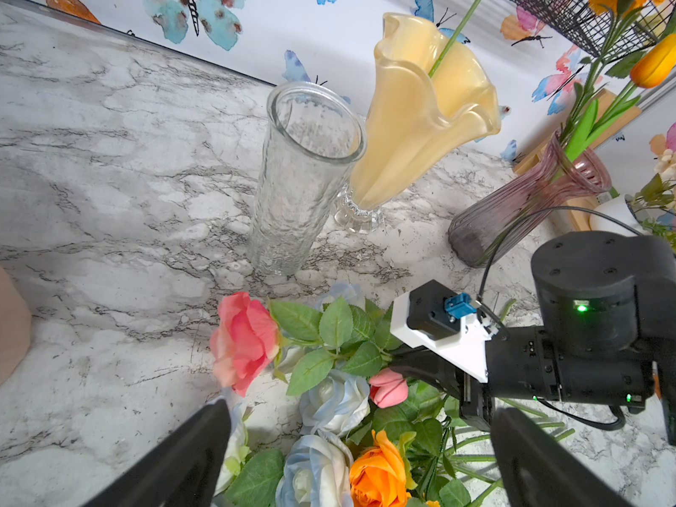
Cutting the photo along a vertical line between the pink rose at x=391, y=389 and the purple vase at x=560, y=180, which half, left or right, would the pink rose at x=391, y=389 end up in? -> left
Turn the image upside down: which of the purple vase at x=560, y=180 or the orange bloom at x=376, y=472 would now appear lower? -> the purple vase
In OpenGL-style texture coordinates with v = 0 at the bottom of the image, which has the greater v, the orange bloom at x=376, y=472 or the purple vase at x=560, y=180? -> the purple vase
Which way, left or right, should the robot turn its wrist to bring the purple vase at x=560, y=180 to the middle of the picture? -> right
